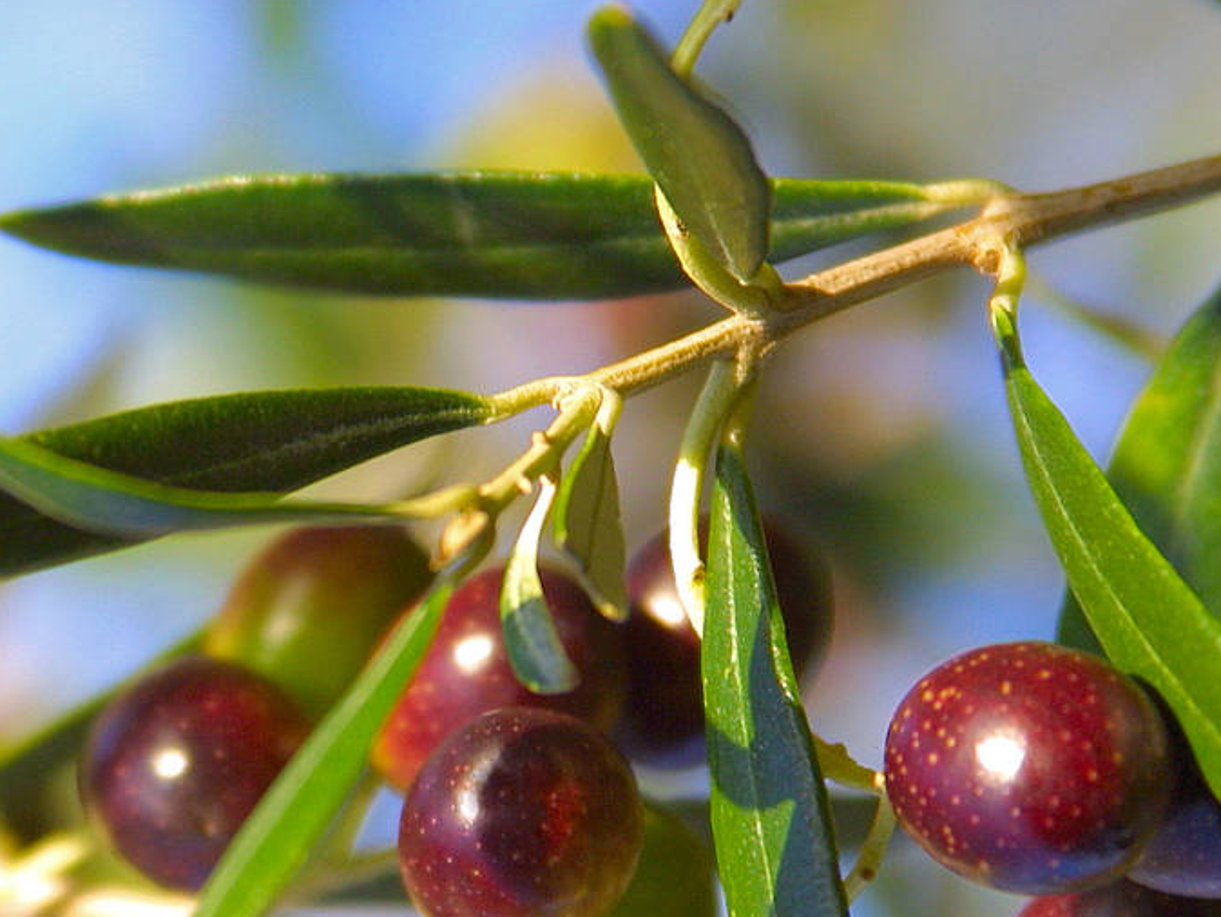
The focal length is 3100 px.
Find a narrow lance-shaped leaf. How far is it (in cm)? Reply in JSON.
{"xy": [446, 234], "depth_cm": 19.2}
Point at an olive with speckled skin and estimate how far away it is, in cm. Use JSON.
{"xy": [1028, 767], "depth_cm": 16.3}
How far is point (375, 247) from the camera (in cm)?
19.1
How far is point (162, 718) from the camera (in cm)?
20.3
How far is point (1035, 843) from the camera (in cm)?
16.5
